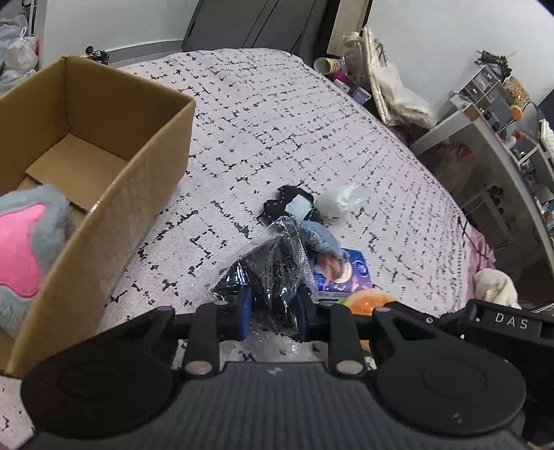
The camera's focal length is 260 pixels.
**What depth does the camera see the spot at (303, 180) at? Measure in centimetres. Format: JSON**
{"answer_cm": 29.6}

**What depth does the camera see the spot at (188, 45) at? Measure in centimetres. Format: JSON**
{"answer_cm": 119.4}

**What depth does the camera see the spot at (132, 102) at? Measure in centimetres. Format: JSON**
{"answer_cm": 16.0}

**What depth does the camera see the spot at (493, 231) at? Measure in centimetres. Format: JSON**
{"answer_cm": 80.4}

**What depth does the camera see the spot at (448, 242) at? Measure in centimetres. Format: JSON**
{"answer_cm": 40.5}

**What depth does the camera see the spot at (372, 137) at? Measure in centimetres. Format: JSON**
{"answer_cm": 48.2}

